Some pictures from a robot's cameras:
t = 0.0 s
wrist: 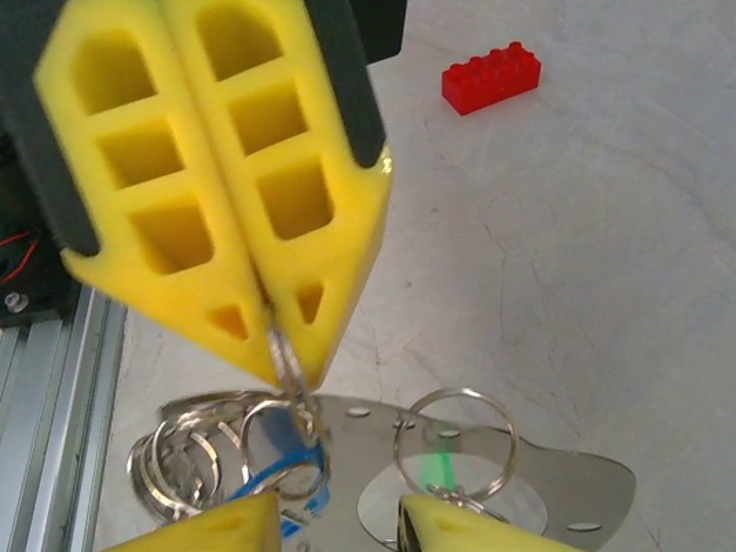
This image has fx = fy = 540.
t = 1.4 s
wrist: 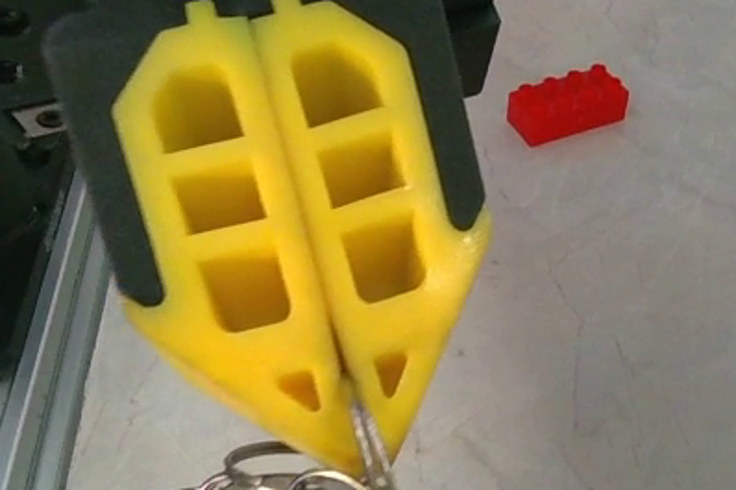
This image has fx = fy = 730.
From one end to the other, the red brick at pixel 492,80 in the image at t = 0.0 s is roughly 7 centimeters.
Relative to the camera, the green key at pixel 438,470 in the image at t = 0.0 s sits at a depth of 25 centimeters.
